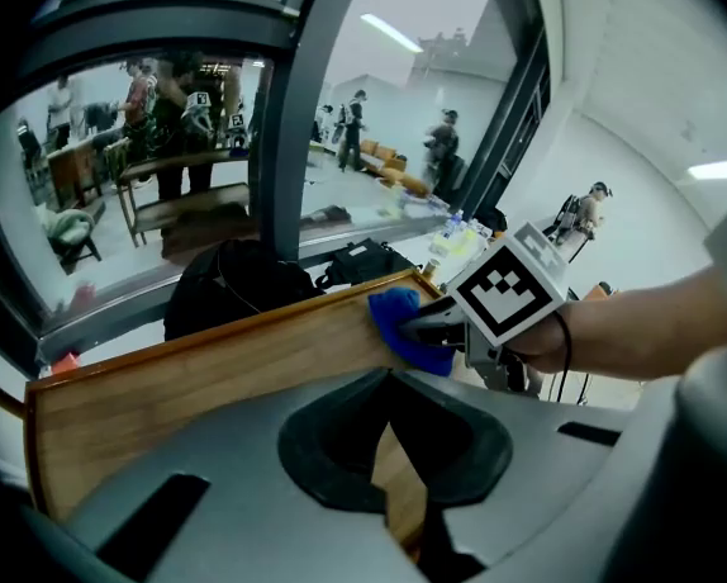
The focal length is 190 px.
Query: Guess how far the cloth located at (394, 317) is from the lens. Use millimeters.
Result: The depth is 250 millimeters.
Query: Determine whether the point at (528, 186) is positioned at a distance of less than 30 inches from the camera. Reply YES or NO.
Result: NO
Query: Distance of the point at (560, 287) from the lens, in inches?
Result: It's 3.6 inches away.
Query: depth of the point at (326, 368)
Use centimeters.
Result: Somewhere near 20.6 centimeters.
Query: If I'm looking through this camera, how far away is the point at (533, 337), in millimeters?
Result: 112 millimeters from the camera.
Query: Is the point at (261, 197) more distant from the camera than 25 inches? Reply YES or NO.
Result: NO
